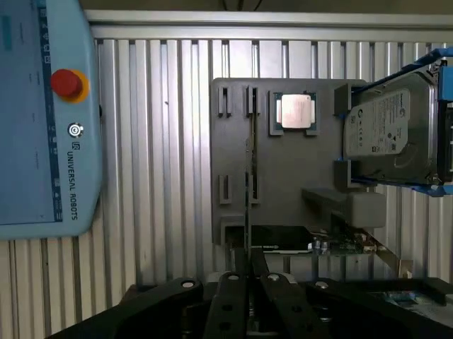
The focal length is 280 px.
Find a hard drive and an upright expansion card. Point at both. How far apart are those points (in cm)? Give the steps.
Hard drive: at (388, 128), depth ≈ 27.3 cm
Upright expansion card: at (339, 246), depth ≈ 30.8 cm
Gap across the image ≈ 13.1 cm
Depth gap = 30.8 − 27.3 = 3.5 cm
Straight-line distance = √(gap across the image² + depth gap²) = √(13.1² + 3.5²) = 13.6 cm
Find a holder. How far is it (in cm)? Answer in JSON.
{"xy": [283, 177], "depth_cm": 36.5}
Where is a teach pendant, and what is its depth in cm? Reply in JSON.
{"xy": [43, 120], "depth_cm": 31.7}
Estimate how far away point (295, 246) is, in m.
0.295
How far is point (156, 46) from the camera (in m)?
0.359
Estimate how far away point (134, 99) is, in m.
0.362
